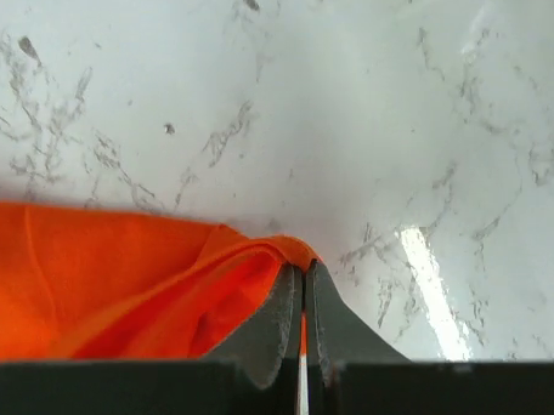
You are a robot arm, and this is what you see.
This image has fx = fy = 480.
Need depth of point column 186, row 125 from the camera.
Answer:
259mm
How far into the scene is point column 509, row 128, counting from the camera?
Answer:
230mm
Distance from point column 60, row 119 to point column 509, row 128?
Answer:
241mm
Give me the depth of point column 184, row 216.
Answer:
260mm
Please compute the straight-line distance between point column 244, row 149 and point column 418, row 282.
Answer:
114mm
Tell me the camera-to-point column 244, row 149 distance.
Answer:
254mm
